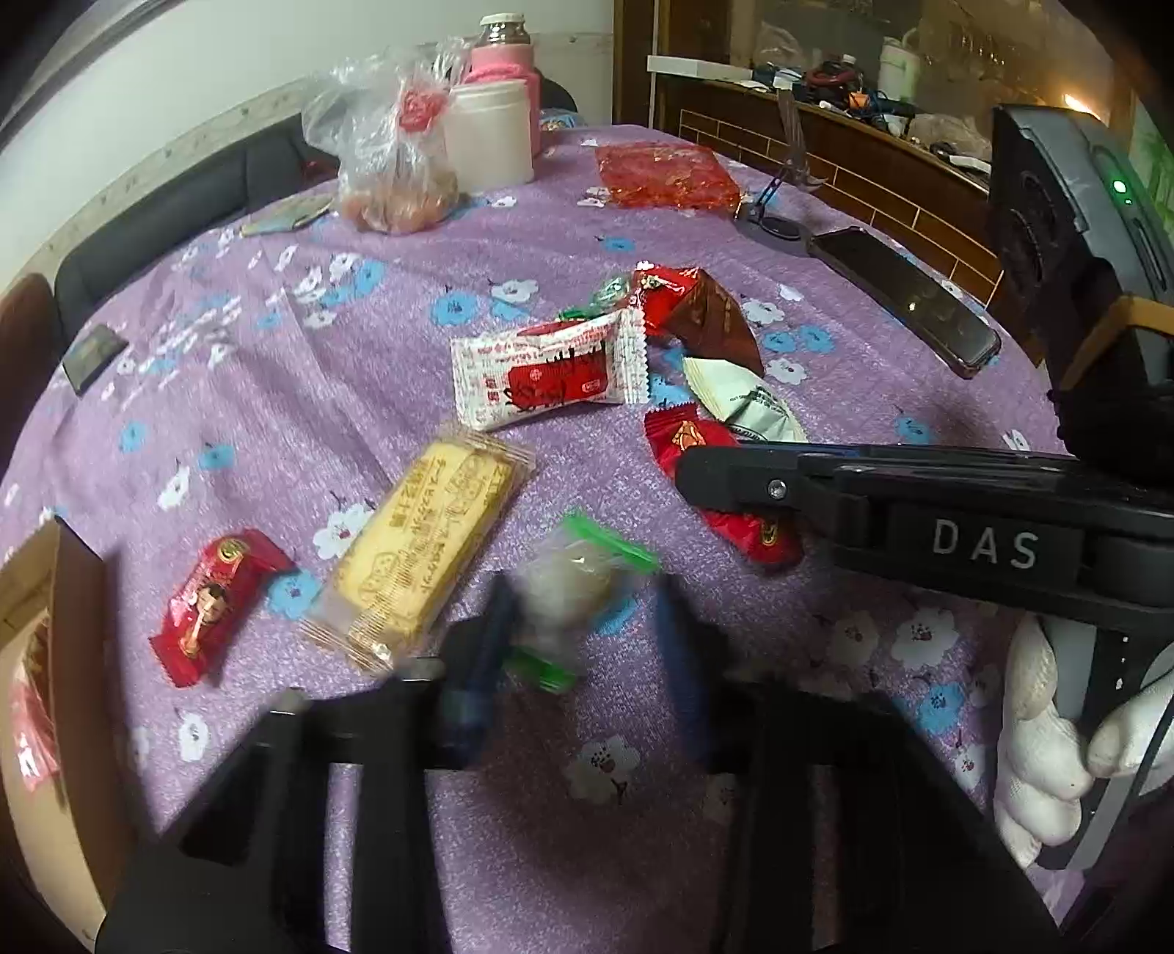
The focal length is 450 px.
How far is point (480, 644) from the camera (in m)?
0.083
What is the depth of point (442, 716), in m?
0.066
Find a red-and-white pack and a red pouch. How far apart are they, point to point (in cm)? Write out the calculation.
Red-and-white pack: pixel (511, 376), depth ≈ 15.9 cm
Red pouch: pixel (768, 541), depth ≈ 12.7 cm
Difference across the image ≈ 9.9 cm
Depth difference = 15.9 − 12.7 = 3.2 cm
Straight-line distance = √(difference across the image² + depth difference²) = √(9.9² + 3.2²) = 10.4 cm
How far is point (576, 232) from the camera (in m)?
0.276
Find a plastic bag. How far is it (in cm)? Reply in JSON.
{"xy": [417, 183], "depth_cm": 27.1}
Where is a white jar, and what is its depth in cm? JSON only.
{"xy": [486, 117], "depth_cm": 27.6}
